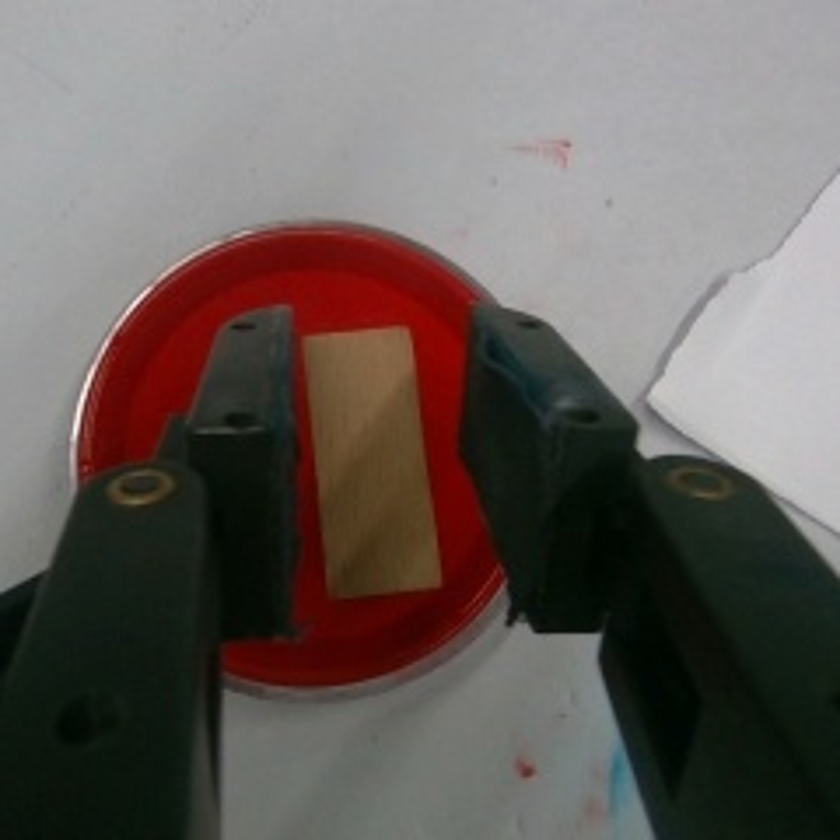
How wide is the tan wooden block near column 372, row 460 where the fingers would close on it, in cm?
Around 1.3 centimetres across.

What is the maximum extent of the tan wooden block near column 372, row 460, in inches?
It comes to about 1.3 inches.

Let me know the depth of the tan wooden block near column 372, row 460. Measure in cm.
Depth: 9.2 centimetres.

